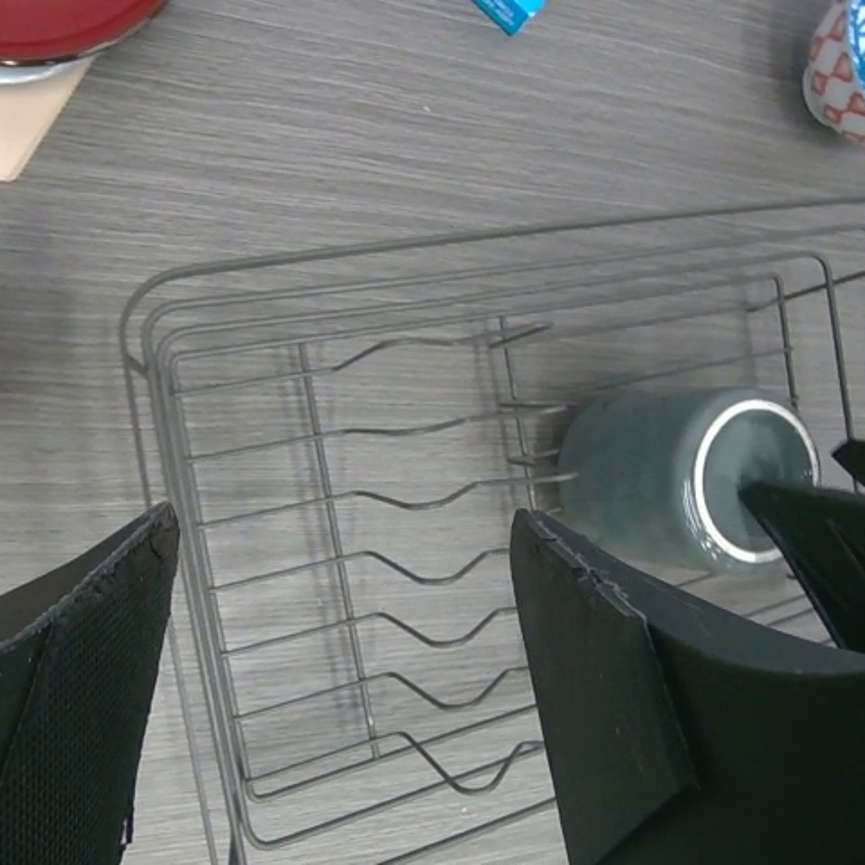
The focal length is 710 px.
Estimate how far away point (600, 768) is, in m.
0.099
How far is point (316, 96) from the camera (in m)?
0.357
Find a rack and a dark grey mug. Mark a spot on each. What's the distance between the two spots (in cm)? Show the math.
Rack: pixel (352, 409), depth ≈ 36.2 cm
Dark grey mug: pixel (660, 464), depth ≈ 30.9 cm
Offset across the image ≈ 13.8 cm
Depth offset = 36.2 - 30.9 = 5.3 cm
Distance = √(offset across the image² + depth offset²) = √(13.8² + 5.3²) = 14.8 cm
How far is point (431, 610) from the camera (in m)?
0.375
